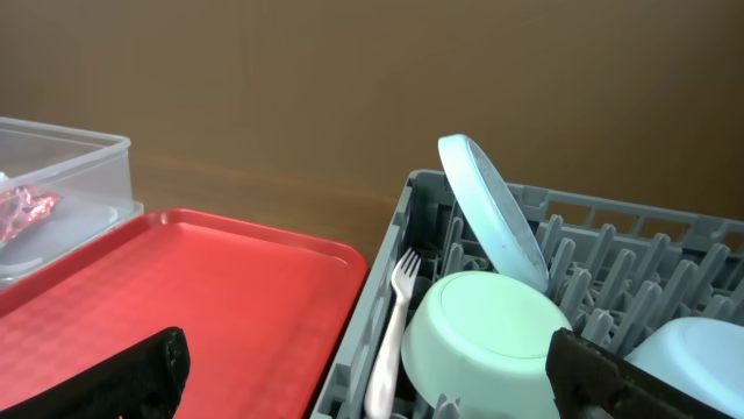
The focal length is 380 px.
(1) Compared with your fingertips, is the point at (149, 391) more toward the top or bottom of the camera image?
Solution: bottom
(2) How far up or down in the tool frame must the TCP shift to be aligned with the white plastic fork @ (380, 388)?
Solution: 13.7 cm down
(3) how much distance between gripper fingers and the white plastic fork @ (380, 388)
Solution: 17.2 cm
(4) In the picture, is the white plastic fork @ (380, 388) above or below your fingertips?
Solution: below
